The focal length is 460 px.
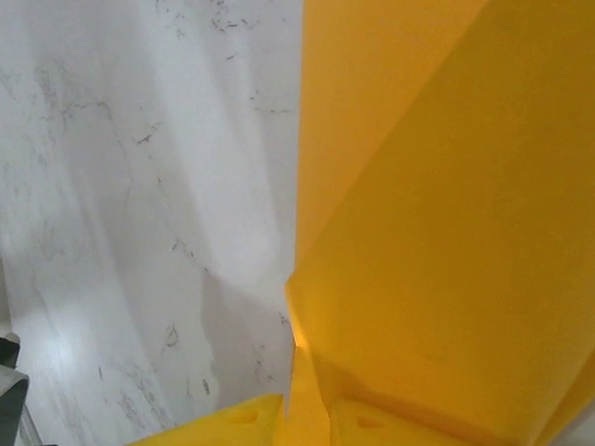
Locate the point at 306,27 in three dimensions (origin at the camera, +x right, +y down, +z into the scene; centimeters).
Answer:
(0.2, -3.8, 8.9)

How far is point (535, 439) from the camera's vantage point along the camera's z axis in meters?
0.062

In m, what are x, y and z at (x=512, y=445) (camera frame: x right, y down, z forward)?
(0.031, 0.033, 0.064)

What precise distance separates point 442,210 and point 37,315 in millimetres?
417

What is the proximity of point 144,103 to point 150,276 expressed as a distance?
63 mm

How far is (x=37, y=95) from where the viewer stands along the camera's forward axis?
0.281m

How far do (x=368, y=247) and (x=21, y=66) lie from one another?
0.317m

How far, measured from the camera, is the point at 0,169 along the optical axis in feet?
1.468

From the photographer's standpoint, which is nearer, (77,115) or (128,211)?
(128,211)

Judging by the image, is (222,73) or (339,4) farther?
(222,73)

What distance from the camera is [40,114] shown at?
0.282 metres

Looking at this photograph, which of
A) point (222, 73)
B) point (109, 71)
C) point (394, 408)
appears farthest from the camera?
point (109, 71)

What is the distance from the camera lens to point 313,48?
3.38 inches

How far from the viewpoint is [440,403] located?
71mm

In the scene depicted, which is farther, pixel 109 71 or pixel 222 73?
pixel 109 71

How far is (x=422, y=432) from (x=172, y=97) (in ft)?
0.379

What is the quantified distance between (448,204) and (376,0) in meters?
0.033

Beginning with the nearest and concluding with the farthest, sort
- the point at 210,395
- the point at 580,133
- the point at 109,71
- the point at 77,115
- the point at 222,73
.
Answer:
the point at 580,133 → the point at 222,73 → the point at 210,395 → the point at 109,71 → the point at 77,115

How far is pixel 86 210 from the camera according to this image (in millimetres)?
230

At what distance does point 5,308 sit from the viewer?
1.977ft

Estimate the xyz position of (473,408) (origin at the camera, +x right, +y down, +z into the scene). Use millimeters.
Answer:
(27, 28, 67)

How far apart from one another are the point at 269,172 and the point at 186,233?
0.050 m

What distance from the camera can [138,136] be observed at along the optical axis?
16.5cm
